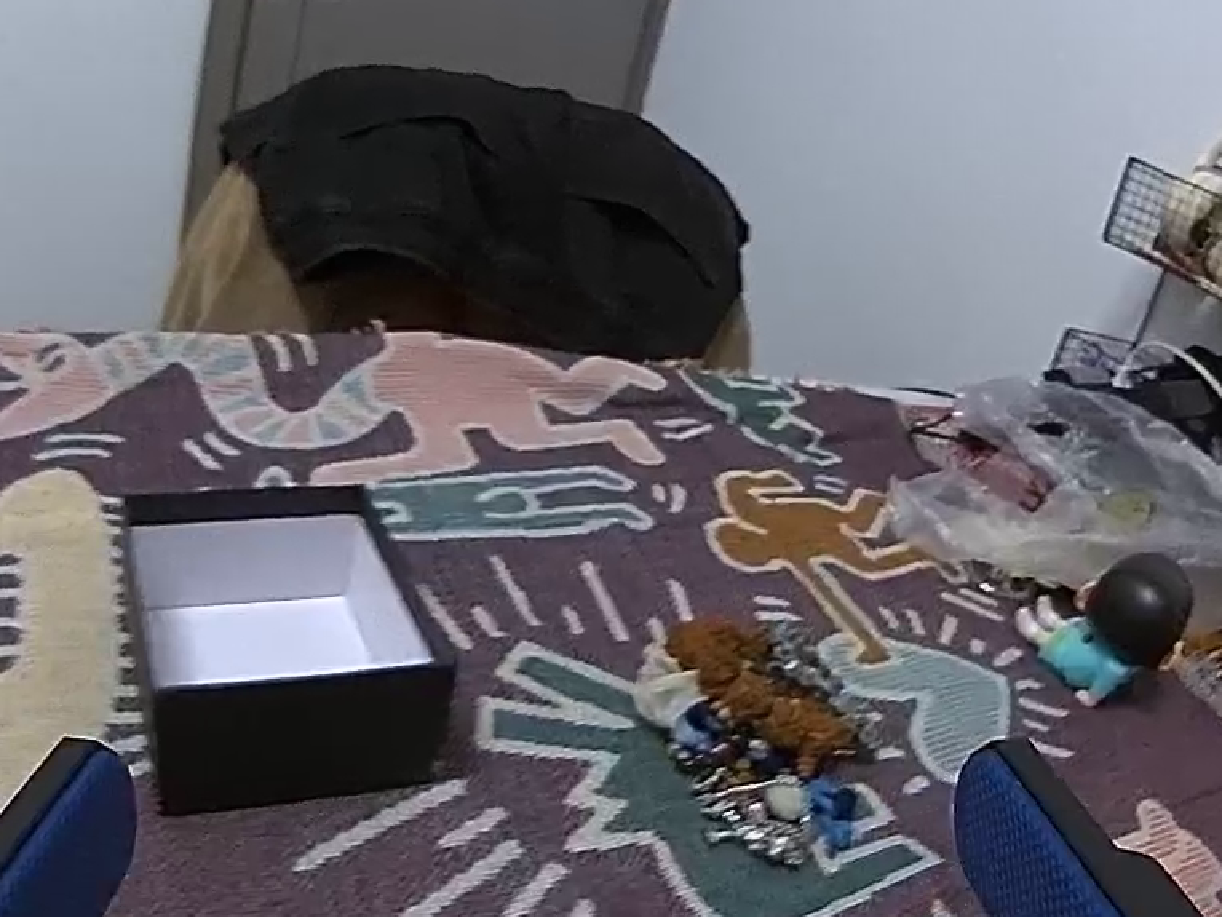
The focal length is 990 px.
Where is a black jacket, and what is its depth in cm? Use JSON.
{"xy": [543, 200], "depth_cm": 85.9}
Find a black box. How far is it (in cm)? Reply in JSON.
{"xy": [232, 705], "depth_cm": 29.3}
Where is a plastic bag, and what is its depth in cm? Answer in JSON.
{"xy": [1040, 452], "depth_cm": 61.7}
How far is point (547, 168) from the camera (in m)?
0.863
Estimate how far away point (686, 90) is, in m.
1.816
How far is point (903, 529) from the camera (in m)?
0.596
